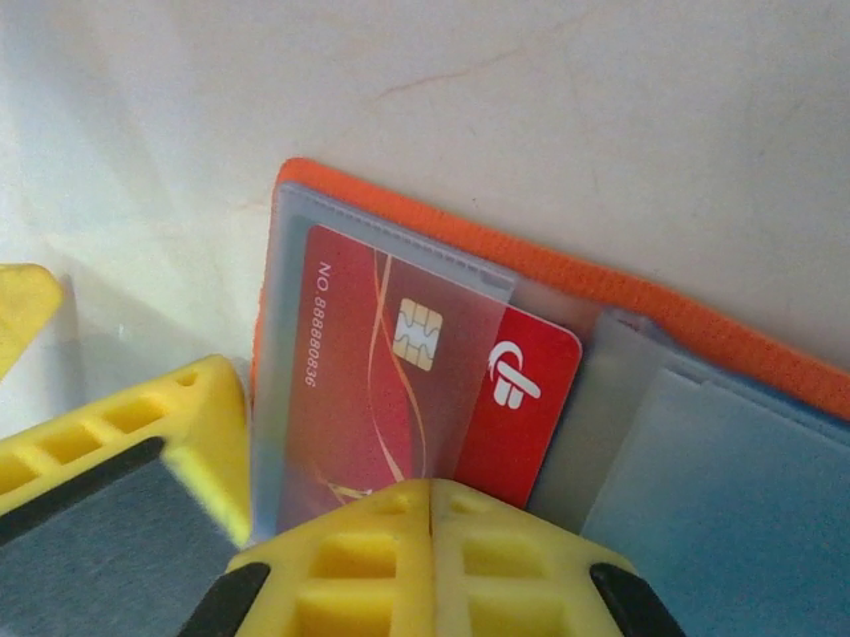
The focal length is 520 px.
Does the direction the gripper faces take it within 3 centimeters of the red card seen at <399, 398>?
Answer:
yes
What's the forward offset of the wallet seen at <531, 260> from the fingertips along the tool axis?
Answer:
0.7 centimeters
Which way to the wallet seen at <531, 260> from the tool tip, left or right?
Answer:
right
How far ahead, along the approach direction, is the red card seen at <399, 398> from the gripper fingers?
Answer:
1.3 centimeters
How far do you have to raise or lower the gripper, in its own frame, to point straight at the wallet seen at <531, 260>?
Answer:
up 4.4 centimeters
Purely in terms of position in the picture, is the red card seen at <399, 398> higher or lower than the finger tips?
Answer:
higher
